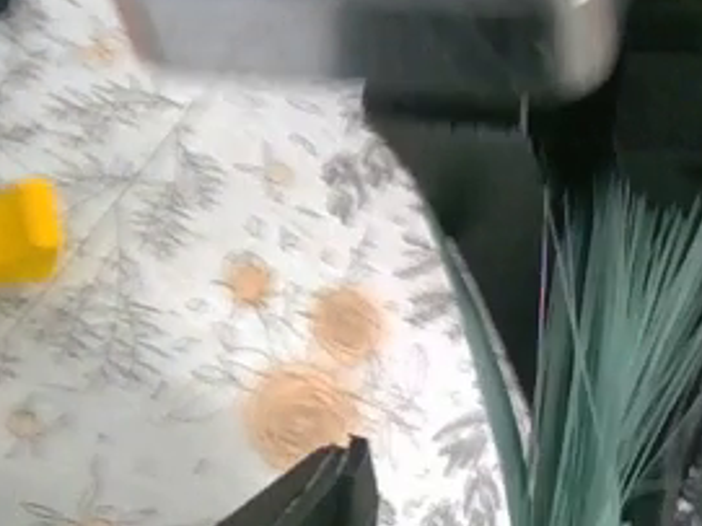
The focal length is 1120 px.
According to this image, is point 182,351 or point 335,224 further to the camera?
point 335,224

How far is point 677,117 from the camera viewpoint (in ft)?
0.410

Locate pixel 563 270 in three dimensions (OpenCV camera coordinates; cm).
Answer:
(3.0, 0.1, 15.3)

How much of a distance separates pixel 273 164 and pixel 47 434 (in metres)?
0.132

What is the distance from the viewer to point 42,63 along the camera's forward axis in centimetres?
42.4

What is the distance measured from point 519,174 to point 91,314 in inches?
10.40

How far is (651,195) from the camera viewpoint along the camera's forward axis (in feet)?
0.457

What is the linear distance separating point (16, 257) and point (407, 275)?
14.0 cm

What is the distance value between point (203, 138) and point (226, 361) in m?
0.089

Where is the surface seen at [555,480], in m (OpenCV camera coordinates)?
(0.029, 0.031, 0.155)

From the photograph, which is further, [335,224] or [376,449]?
[335,224]

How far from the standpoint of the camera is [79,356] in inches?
14.92

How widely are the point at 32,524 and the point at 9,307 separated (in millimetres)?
71

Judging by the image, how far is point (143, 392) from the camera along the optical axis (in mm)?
381

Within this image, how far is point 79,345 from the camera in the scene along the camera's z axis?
38.1 centimetres

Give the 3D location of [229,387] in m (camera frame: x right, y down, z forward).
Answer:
(-0.039, 0.043, 0.391)

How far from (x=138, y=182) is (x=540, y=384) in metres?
0.281

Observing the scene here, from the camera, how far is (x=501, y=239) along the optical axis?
15.9cm

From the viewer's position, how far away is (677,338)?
0.152 meters

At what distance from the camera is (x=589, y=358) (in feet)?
0.501
